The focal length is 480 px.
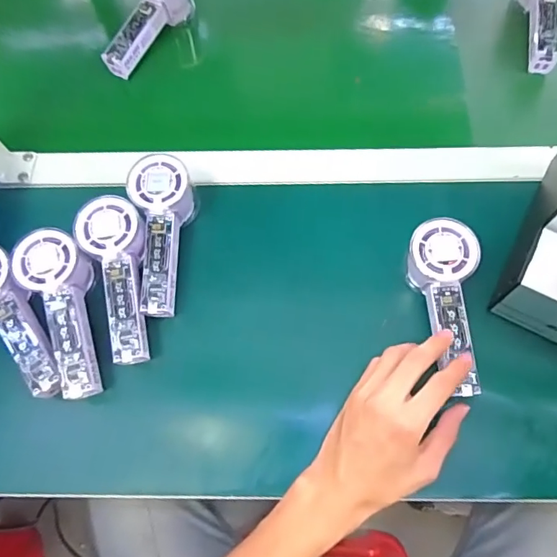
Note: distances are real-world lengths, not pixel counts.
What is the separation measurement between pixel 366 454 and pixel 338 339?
0.122 metres

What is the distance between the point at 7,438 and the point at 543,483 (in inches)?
18.63

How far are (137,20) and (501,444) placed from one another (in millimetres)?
599

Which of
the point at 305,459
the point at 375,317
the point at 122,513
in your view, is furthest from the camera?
the point at 122,513

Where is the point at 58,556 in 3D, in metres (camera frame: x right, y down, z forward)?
(-0.489, 0.619, 1.115)

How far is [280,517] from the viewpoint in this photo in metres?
0.370

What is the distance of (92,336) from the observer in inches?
17.85

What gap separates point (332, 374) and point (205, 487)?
0.144m

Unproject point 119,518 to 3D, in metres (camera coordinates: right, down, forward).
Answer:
(-0.192, 0.290, 0.601)

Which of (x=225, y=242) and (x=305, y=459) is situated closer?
(x=305, y=459)

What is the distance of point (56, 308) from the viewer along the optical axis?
1.414 feet

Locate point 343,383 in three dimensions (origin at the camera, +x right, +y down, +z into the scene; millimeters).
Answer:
(58, 94, 437)

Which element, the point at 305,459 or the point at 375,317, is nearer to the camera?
the point at 305,459

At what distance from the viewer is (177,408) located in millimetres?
446

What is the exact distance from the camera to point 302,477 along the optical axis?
1.268 feet

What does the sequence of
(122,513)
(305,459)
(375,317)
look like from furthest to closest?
1. (122,513)
2. (375,317)
3. (305,459)

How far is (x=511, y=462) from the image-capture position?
0.403m

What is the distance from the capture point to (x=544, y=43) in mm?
535

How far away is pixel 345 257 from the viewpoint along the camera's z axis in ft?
1.622

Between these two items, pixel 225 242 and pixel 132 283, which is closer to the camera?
pixel 132 283

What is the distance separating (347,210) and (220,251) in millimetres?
142

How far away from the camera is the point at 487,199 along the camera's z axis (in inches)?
19.47

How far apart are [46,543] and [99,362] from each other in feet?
3.065
